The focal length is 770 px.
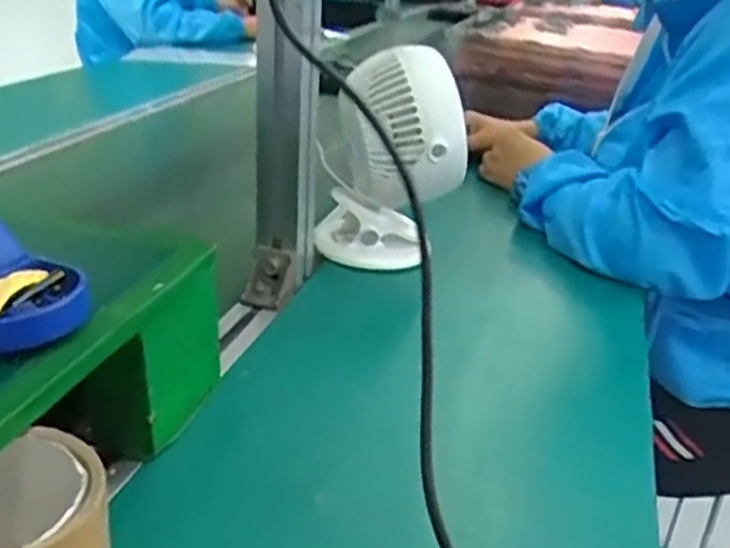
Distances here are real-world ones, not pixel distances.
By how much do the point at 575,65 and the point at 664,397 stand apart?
42.5 centimetres

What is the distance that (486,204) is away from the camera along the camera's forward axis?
0.88 metres

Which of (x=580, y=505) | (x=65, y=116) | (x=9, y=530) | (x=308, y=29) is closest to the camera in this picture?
(x=9, y=530)

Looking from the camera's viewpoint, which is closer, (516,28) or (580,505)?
(580,505)

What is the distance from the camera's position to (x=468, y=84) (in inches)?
45.28

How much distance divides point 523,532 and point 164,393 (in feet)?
1.29

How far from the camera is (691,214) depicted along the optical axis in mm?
665

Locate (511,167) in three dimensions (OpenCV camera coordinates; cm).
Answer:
(18.0, -13.0, 94.4)

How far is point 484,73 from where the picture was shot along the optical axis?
105.9cm

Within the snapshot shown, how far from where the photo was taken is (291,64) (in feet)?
2.03

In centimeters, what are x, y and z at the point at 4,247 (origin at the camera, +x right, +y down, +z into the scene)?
(-19.5, -1.4, 41.5)

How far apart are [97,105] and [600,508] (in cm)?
178.0

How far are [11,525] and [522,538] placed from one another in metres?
0.47

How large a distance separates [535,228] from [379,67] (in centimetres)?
28.0

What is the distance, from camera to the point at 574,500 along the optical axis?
686mm

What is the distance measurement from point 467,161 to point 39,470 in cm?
53.4

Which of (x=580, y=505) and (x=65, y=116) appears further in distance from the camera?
(x=65, y=116)

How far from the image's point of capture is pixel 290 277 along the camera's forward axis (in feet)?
2.15

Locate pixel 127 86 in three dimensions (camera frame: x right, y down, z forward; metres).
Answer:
(-0.586, -0.460, 1.892)

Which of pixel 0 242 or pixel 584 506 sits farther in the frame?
pixel 584 506

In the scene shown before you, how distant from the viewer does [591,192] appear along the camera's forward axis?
772 millimetres

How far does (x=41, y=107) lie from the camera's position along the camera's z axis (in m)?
2.19

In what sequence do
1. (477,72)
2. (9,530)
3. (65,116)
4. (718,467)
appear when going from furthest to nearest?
(65,116), (477,72), (718,467), (9,530)
